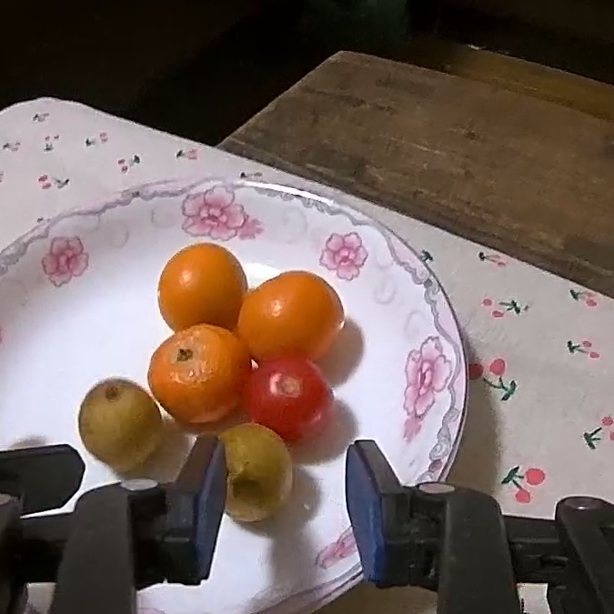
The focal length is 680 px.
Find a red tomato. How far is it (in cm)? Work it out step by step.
Position in the image: (288, 398)
Edges: (252, 373), (325, 419)
Span in pixels = sqrt((325 - 252)**2 + (419 - 373)**2) = 86 px
Physical span ~ 2.7 cm
Depth = focal length * physical span / span in pixels = 680 * 2.7 / 86 = 21.3 cm
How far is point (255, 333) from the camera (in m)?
0.222
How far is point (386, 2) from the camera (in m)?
0.892
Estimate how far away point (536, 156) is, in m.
0.347
